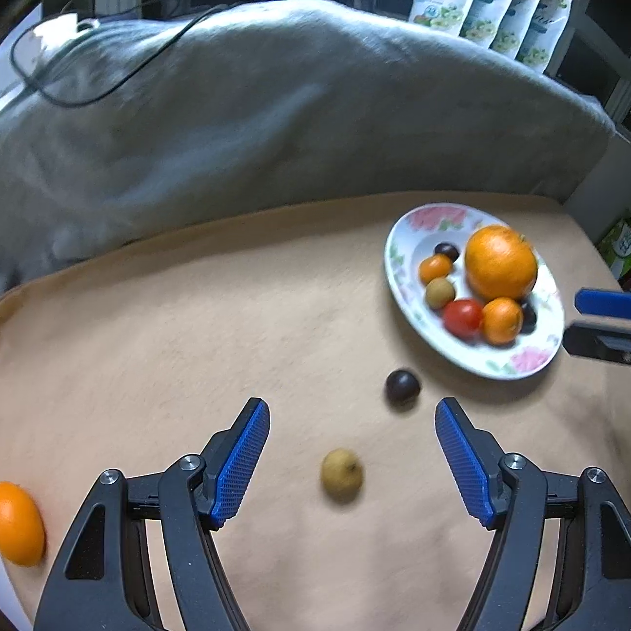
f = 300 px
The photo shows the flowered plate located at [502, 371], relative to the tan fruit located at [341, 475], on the right.
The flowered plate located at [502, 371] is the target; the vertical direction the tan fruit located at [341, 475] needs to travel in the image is up.
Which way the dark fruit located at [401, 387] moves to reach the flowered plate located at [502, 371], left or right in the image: right.
